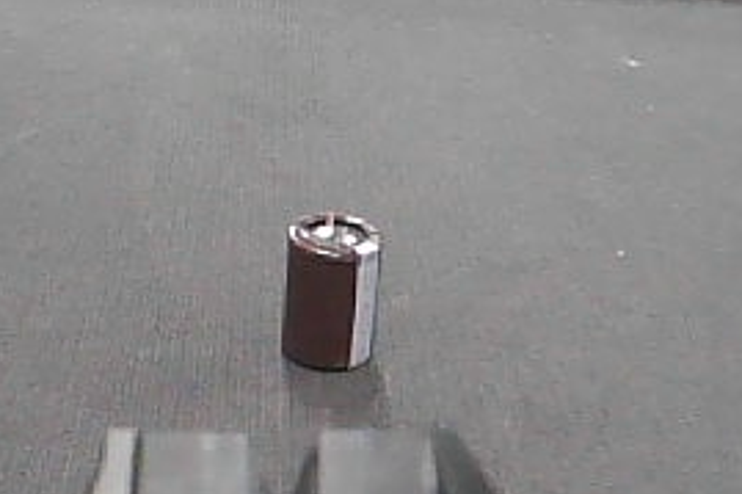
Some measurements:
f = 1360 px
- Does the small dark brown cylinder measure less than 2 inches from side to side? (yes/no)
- yes
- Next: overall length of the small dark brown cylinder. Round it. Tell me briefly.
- About 2 inches.
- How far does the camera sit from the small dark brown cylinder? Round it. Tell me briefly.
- Close to 16 inches.
